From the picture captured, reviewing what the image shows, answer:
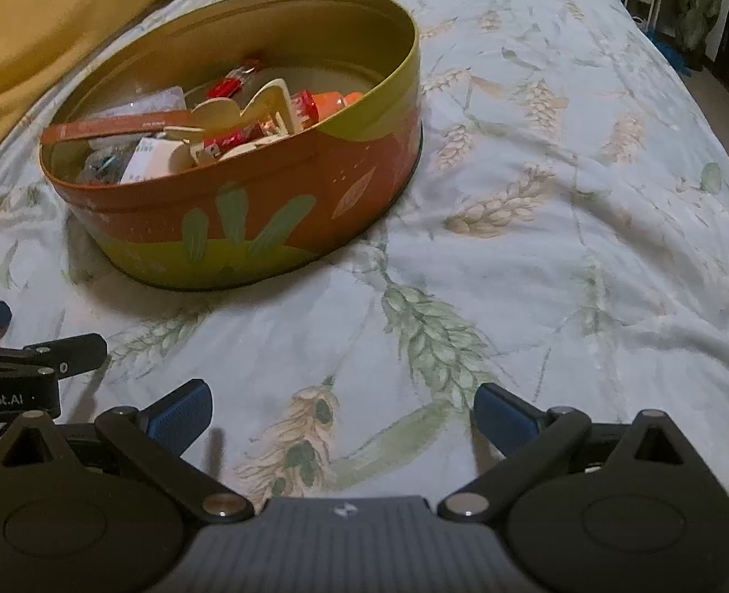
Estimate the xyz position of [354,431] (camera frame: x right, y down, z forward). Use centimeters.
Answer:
(-0.4, 5.5, 16.2)

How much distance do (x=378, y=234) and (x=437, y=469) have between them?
0.125 m

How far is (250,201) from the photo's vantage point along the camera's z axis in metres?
0.174

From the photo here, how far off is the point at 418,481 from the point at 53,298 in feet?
0.803

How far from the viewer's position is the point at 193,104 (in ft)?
1.063

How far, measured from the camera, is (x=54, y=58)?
1.202ft

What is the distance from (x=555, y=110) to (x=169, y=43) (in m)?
0.337

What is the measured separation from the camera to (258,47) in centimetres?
33.1

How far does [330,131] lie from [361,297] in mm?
79

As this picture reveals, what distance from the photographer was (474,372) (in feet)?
0.562

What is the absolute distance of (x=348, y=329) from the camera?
19.0 cm

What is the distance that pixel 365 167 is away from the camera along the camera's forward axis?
197 mm

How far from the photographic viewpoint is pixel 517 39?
335 millimetres

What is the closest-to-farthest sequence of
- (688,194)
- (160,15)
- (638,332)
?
(638,332), (688,194), (160,15)

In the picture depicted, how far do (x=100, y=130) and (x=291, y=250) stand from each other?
162 millimetres

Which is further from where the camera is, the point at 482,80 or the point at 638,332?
the point at 482,80

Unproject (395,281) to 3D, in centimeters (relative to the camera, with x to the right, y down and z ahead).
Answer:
(1.5, -0.7, 20.2)

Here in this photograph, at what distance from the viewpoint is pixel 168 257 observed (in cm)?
19.1

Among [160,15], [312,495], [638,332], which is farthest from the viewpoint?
[160,15]

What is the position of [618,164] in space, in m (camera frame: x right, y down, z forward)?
(0.169, -0.085, 0.227)

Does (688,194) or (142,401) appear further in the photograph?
(688,194)

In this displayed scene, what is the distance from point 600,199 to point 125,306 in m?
0.281

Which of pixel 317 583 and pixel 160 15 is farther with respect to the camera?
pixel 160 15
